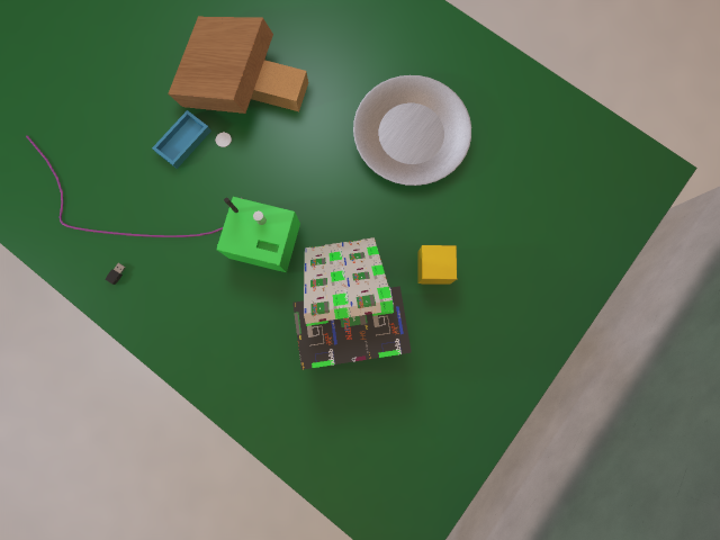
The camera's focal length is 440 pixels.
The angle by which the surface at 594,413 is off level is 90°.
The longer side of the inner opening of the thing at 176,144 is 7.1 centimetres.
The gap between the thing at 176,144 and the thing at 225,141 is 1.3 centimetres.
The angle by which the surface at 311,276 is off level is 50°.
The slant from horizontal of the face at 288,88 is 0°.
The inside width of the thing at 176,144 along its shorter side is 3.4 centimetres.
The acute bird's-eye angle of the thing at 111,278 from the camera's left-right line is 59°.
